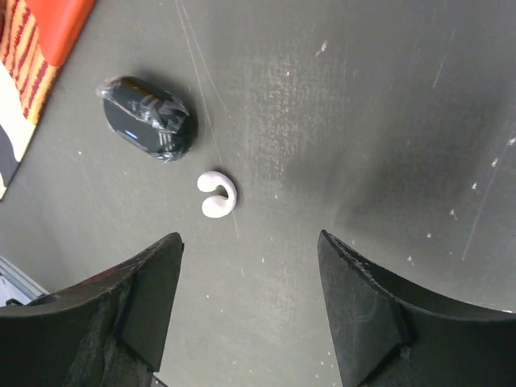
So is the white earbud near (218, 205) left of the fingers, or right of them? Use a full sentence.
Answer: With the gripper as reference, the white earbud near (218, 205) sits to the left.
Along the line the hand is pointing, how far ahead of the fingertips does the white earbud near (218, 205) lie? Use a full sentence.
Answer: In the gripper's forward direction, the gap from the tips to the white earbud near (218, 205) measures 37 millimeters.
